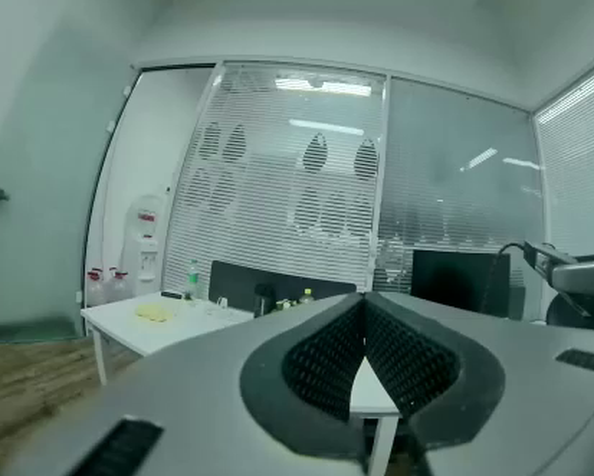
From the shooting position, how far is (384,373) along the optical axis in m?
0.09

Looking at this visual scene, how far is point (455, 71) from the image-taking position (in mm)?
983

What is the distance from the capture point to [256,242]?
125.8 cm

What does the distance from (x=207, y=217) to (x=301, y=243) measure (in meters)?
0.58

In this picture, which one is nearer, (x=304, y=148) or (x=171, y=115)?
(x=304, y=148)

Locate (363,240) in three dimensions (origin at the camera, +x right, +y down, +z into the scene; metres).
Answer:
(0.355, 0.023, 1.153)

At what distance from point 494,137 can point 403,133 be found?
69.7 cm

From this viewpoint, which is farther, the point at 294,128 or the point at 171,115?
the point at 171,115

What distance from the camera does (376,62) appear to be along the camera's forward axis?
1093mm

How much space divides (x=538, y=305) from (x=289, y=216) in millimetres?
1761

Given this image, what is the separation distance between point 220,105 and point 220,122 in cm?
13.8

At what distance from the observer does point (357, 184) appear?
1.16 metres

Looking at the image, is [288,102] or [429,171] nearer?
[429,171]

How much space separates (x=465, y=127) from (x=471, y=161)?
256mm

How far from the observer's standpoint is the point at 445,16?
0.95m

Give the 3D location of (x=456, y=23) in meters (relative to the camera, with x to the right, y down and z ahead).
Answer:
(1.274, -1.834, 0.936)

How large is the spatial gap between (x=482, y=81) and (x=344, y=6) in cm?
131.4

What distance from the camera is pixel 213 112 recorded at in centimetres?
132.5

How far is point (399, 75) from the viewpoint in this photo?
1058 mm

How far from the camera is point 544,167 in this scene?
0.85m

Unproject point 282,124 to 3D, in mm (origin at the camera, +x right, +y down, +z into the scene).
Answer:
(-116, -688, 1239)
